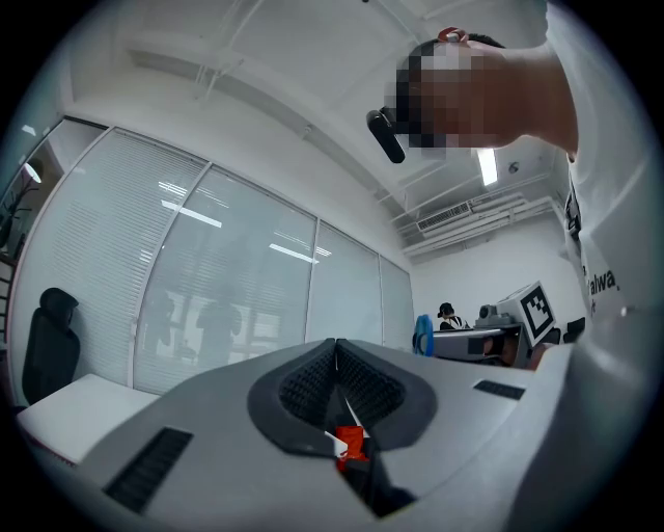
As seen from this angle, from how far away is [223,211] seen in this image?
90.6 cm

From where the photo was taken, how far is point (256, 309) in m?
0.917

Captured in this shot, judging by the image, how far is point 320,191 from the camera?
1.588 m

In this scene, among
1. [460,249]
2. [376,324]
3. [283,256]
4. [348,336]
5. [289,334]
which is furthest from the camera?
[460,249]

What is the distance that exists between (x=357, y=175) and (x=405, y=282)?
72.39 inches

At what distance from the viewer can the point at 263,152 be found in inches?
47.45

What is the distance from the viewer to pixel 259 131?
1.220 metres

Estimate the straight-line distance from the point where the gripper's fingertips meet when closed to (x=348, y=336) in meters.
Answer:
1.386

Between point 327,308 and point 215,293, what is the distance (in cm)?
83.3

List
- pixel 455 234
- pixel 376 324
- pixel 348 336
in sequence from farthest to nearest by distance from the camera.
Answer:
pixel 455 234 > pixel 376 324 > pixel 348 336

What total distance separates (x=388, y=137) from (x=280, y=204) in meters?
1.220

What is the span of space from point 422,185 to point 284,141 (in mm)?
1987

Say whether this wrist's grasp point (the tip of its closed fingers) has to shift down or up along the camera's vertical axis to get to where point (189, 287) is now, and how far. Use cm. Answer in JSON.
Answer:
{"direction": "down", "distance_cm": 8.1}

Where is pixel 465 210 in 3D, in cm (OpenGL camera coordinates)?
(185.2, 74.1, -175.5)

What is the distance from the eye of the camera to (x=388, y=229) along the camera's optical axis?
248.9 centimetres

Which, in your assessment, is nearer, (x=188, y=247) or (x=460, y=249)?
(x=188, y=247)

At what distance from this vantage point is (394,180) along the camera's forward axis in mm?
2037

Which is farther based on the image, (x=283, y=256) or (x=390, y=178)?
(x=390, y=178)

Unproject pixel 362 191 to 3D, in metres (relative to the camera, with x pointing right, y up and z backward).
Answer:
(0.444, 1.086, -2.239)

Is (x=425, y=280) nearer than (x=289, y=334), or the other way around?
(x=289, y=334)

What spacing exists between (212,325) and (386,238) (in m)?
2.330

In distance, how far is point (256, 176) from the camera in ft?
3.669

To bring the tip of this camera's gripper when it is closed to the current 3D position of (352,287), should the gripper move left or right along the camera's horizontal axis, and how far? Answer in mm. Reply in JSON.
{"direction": "right", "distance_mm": 181}

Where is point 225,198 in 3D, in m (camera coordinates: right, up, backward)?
(-0.755, 0.450, -0.928)

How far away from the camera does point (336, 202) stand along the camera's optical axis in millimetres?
1738

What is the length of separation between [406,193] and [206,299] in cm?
270.5

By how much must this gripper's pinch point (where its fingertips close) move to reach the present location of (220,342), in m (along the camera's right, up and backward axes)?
(-0.650, -0.398, -0.612)
